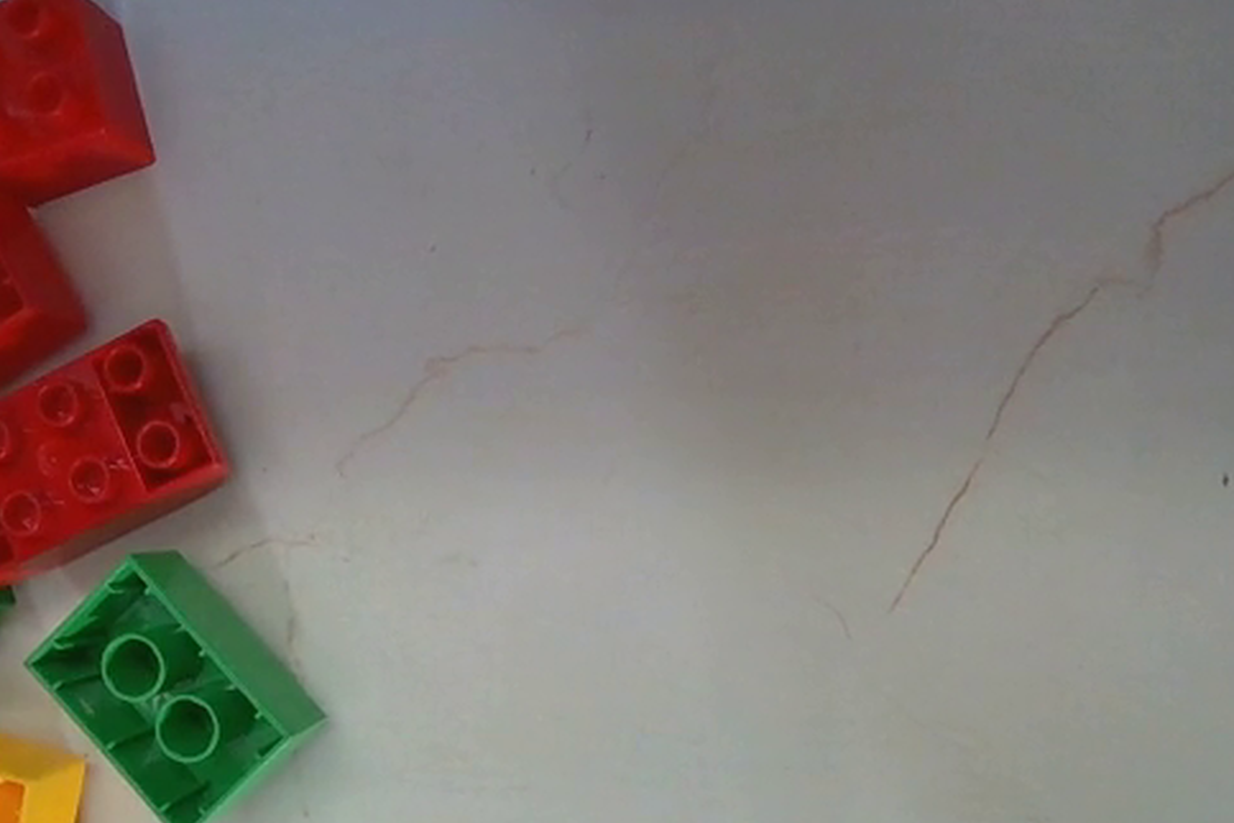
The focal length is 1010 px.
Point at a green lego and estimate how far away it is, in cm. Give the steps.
Location: (172, 683)
Edges: (102, 750), (244, 625)
Size in pixels = sqrt((244 - 102)**2 + (750 - 625)**2) = 189 px
True size ~ 3.5 cm
Depth = focal length * true size / size in pixels = 1010 * 3.5 / 189 = 18.7 cm
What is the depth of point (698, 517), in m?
0.20
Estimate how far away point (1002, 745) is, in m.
0.19
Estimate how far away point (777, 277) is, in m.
0.20
